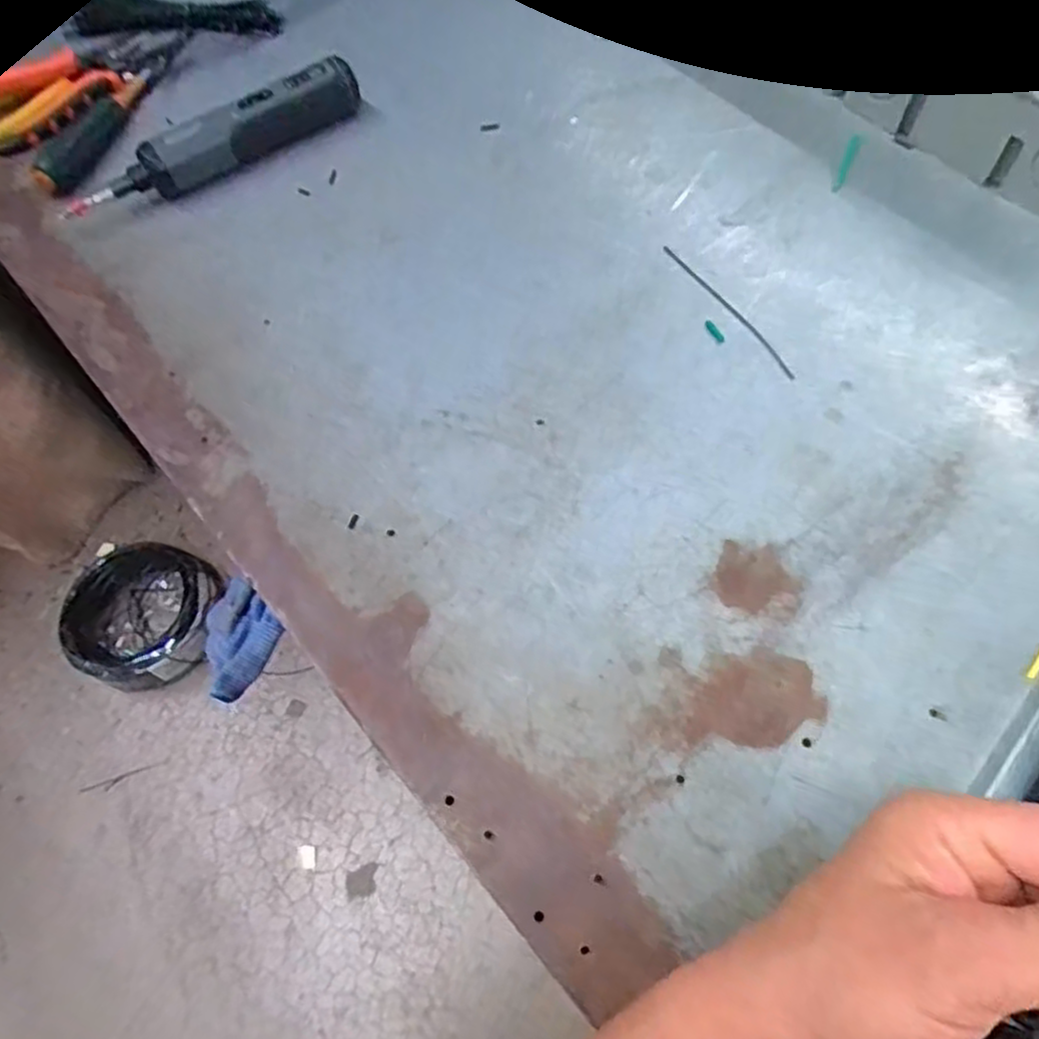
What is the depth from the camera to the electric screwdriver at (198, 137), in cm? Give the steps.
Edges: (63, 215), (356, 78)
Actual size parallel to the image plane ~ 22.9 cm
Apparent size = sqrt((356 - 63)**2 + (215 - 78)**2) = 323 px
Focal length ~ 730 px
Depth = focal length * actual size / apparent size = 730 * 22.9 / 323 = 51.8 cm
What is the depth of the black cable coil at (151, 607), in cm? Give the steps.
Edges: (64, 597), (219, 597)
Actual size parallel to the image plane ~ 21.3 cm
Apparent size = 219 - 64 = 155 px
Depth = focal length * actual size / apparent size = 730 * 21.3 / 155 = 100.3 cm
